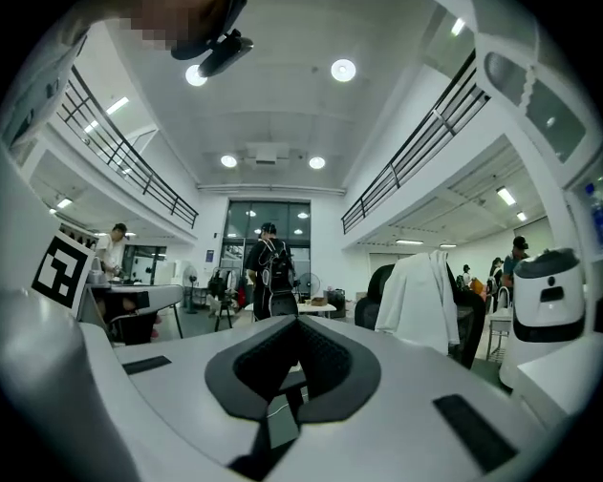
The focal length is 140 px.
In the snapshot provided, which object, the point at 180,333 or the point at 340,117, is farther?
the point at 340,117

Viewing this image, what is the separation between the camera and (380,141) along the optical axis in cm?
328.4

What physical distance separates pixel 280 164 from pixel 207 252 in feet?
13.288

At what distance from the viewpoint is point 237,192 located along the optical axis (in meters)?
5.339

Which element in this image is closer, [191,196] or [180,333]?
[180,333]

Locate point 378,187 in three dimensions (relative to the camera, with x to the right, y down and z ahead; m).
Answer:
(2.059, -1.432, 3.465)

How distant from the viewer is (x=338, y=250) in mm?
5217

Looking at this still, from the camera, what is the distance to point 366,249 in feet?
17.660

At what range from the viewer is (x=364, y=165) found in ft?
13.756

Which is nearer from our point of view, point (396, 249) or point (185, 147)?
point (185, 147)

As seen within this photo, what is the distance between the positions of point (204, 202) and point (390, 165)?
20.720 ft

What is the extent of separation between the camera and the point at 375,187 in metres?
3.659

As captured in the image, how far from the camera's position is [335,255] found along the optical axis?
514.6 centimetres

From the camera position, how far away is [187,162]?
3839 mm

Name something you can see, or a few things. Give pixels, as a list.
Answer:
- backpack (267, 274)

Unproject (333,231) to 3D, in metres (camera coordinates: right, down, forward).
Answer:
(1.197, -0.364, 5.402)

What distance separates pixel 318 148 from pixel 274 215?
9.625 feet

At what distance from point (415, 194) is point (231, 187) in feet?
19.194
